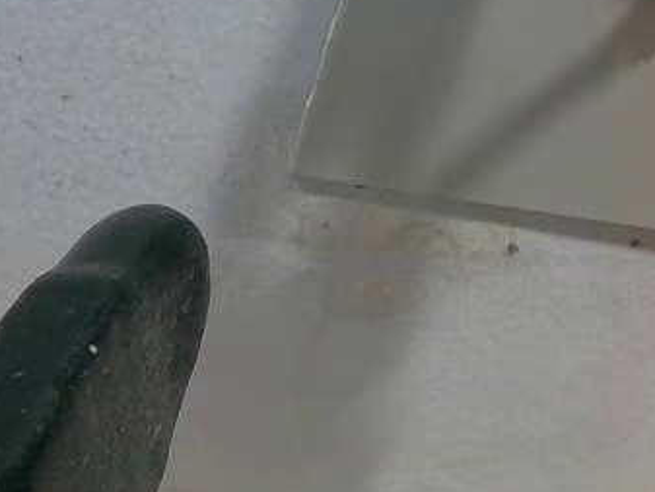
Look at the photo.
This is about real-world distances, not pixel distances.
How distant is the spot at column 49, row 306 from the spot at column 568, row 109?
21.9 cm
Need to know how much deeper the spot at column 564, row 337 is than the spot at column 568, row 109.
5.8 cm
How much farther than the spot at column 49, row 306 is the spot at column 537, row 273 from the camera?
22.2 cm
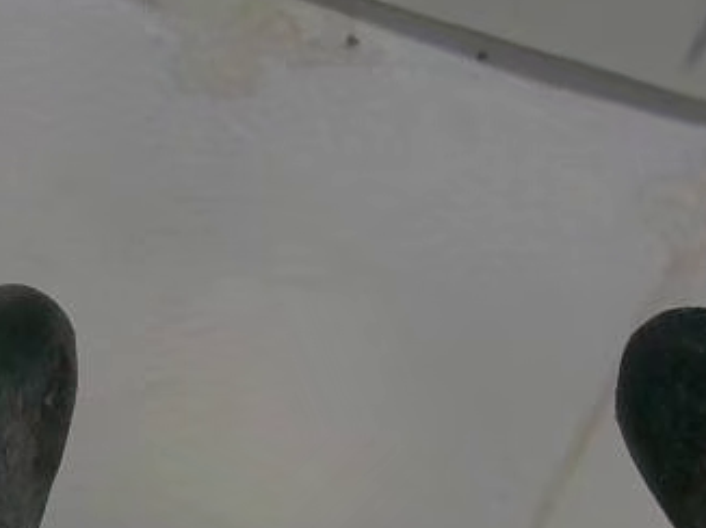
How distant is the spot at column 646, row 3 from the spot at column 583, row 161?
6.9 cm
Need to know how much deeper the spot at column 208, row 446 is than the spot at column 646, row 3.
9.0 cm
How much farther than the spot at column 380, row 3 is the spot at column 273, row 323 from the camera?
6.7 cm
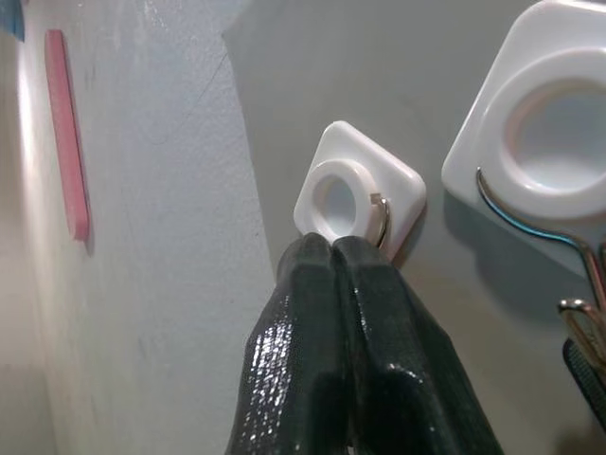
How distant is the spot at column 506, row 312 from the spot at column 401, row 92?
5.9 cm
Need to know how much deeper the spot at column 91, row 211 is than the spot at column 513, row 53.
36.4 cm
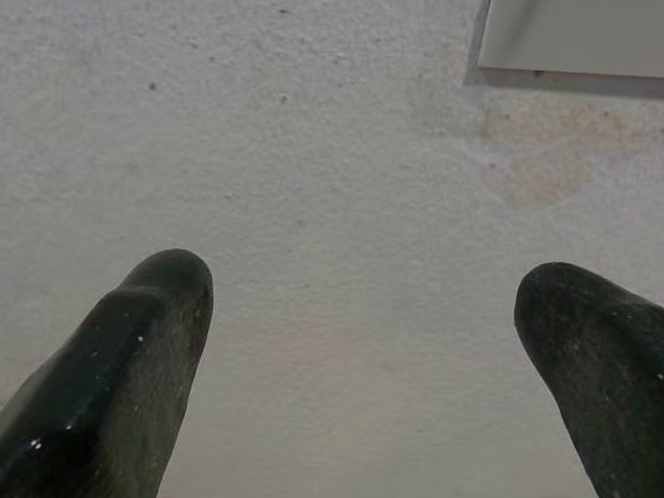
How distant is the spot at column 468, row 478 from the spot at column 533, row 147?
22.4 cm
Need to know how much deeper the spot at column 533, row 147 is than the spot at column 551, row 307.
10.3 cm
